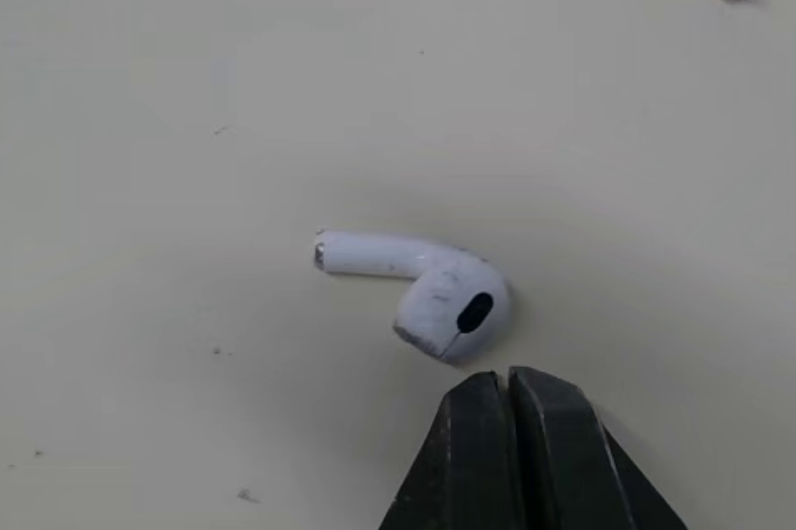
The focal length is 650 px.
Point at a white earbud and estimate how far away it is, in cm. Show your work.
Location: (456, 304)
Edge pixels: (342, 232), (496, 334)
Size in the image = √((496 − 342)² + (334 − 232)²) = 185 px
Physical size ≈ 2.9 cm
Depth = focal length × physical size ÷ size in the image = 650 × 2.9 ÷ 185 = 10.2 cm
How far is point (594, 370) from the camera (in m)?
0.10
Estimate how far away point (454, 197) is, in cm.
11.8
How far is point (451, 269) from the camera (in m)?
0.10
